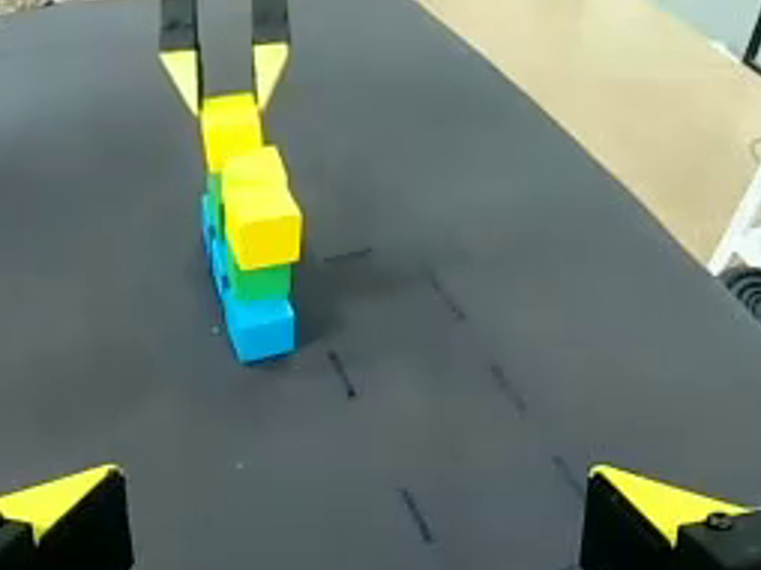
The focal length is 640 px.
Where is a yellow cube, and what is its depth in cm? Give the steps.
Position in the image: (262, 214)
Opposite edges: (263, 184), (263, 265)
Size in the image = 265 − 184 = 81 px
Physical size ≈ 3.9 cm
Depth = focal length × physical size ÷ size in the image = 640 × 3.9 ÷ 81 = 30.8 cm
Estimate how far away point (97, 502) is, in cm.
9.3
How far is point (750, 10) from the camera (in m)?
3.099
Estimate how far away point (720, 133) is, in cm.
239.0
